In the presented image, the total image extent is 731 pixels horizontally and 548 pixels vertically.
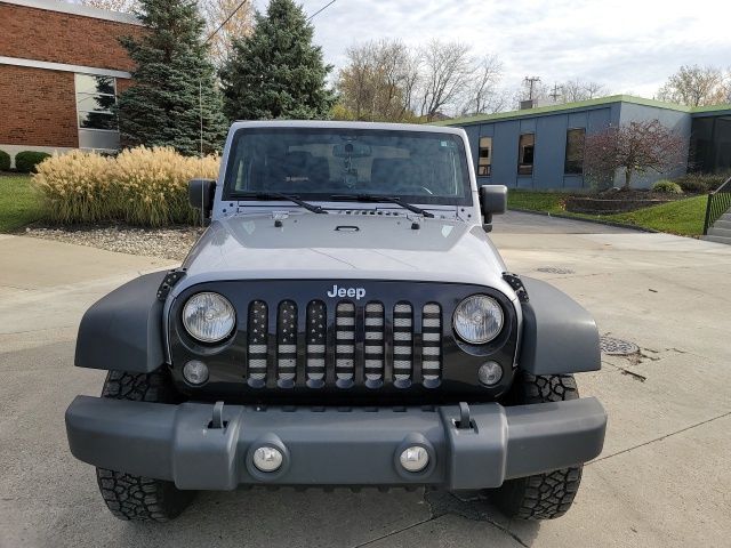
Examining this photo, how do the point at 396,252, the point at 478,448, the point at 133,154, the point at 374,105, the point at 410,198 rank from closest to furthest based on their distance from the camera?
the point at 478,448 → the point at 396,252 → the point at 410,198 → the point at 133,154 → the point at 374,105

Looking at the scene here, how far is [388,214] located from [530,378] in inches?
50.0

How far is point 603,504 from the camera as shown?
269cm

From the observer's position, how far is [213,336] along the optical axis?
2078 mm

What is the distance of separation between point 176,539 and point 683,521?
89.3 inches

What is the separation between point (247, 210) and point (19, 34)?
70.7 ft

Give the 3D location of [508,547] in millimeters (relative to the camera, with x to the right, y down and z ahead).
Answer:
(602, 1148, 2346)

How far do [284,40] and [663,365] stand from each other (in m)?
17.5

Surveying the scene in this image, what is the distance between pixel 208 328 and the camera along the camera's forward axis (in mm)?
2082

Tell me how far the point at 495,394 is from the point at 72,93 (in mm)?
22990

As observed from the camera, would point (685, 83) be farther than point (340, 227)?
Yes

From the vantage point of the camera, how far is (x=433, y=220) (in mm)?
3072

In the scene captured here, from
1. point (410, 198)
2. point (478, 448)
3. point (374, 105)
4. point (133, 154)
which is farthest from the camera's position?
point (374, 105)

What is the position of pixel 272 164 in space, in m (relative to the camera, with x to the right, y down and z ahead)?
(-0.56, -0.66, 3.36)

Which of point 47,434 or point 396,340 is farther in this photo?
point 47,434

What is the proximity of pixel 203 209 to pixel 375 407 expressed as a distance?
2.00m

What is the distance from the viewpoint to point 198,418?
6.25 feet

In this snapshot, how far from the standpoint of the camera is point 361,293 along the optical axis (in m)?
2.08

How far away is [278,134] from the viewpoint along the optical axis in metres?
3.43

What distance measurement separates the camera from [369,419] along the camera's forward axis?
1933 millimetres

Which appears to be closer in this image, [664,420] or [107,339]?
[107,339]

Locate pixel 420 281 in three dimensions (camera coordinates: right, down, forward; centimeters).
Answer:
(21, 3, 209)

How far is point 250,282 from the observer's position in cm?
208
